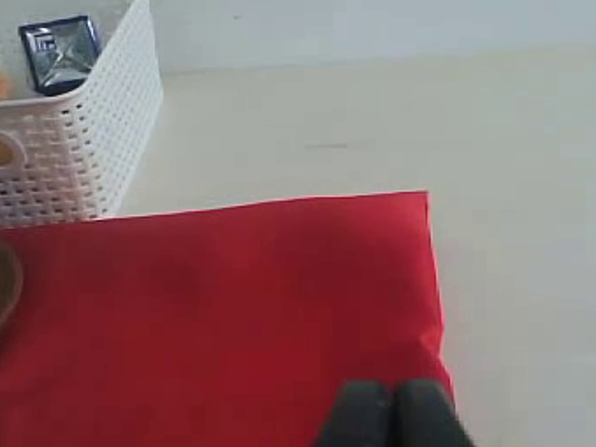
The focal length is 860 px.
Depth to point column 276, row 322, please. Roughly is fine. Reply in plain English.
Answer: Its depth is about 41 cm.
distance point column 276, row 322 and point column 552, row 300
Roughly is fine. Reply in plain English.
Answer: Estimated: 13 cm.
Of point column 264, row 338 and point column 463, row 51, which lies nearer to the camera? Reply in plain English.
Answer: Point column 264, row 338 is in front.
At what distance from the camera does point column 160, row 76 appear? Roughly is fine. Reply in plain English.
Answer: Depth: 70 cm.
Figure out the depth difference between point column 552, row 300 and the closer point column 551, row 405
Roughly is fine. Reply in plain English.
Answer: 5 cm, approximately.
